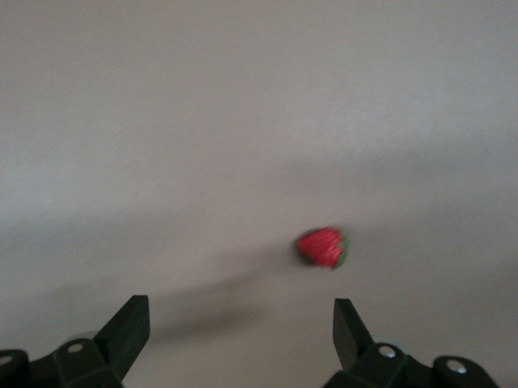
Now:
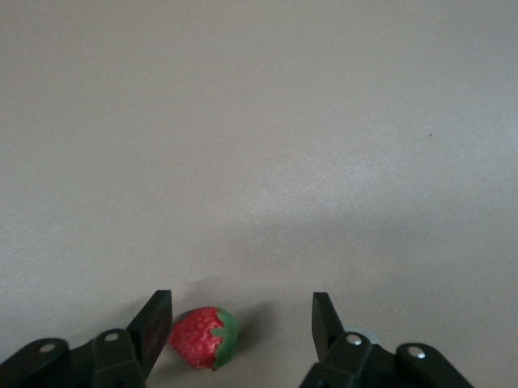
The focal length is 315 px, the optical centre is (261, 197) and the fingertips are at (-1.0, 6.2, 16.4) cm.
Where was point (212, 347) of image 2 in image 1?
[336, 255]
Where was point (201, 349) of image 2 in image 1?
[328, 255]
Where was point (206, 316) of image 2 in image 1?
[331, 234]
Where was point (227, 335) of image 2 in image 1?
[344, 247]
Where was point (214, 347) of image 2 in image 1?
[337, 255]
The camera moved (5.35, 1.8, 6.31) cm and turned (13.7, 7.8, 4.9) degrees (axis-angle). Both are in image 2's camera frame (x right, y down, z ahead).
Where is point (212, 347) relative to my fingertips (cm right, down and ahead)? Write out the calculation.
Match in image 1: (336, 255)
Lens distortion: small
With the camera's turn undone = (336, 255) rotated by (-13.7, -7.8, -4.9) degrees = (304, 330)
Disparity in x = 304 - 212 = 92 px
Pixels from centre = 304 - 261 = 43 px
Depth = (focal length * move right - pixels from centre * move ahead) / disparity = (315 * 5.35 - 43 * 6.31) / 92 = (1685.25 - 271.33) / 92 = 1413.92 / 92 = 15.4 cm
Right of the camera = (x - centre x) * depth / focal length = (212 - 261) * 15.4 / 315 = -2.4 cm
Down from the camera = (y - centre y) * depth / focal length = (347 - 197) * 15.4 / 315 = 7.3 cm
Offset = (right, down, depth) - fingertips = (-2.4, 7.3, 15.4) - (-1.0, 6.2, 16.4) = (-1.4, 1.1, -1.0) cm
If I closed now, would that point be between the fingertips? maybe
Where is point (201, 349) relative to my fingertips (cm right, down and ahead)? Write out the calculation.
Match in image 1: (328, 255)
Lens distortion: small
With the camera's turn undone = (328, 255) rotated by (-13.7, -7.8, -4.9) degrees = (296, 331)
Disparity in x = 296 - 201 = 95 px
Pixels from centre = 296 - 261 = 35 px
Depth = (focal length * move right - pixels from centre * move ahead) / disparity = (315 * 5.35 - 35 * 6.31) / 95 = (1685.25 - 220.85) / 95 = 1464.4 / 95 = 15.4 cm
Right of the camera = (x - centre x) * depth / focal length = (201 - 261) * 15.4 / 315 = -2.9 cm
Down from the camera = (y - centre y) * depth / focal length = (349 - 197) * 15.4 / 315 = 7.4 cm
Offset = (right, down, depth) - fingertips = (-2.9, 7.4, 15.4) - (-1.0, 6.2, 16.4) = (-1.9, 1.2, -1.0) cm
If I closed now, would that point be between the fingertips? maybe
